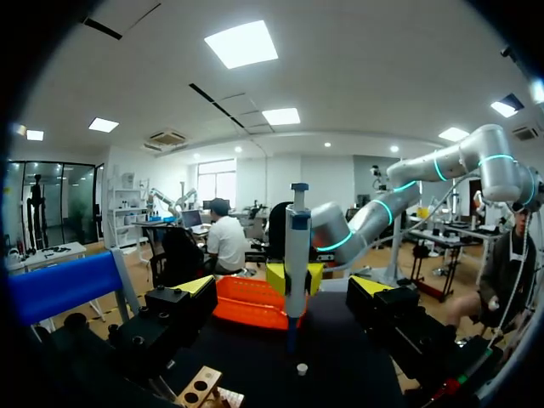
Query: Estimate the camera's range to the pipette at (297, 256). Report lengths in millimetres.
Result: 173
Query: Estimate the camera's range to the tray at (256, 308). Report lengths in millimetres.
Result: 423
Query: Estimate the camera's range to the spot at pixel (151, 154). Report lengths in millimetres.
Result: 4050
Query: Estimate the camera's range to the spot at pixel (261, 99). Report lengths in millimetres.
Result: 2293
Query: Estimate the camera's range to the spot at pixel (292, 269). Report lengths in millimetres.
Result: 174
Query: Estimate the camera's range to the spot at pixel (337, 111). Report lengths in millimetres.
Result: 2623
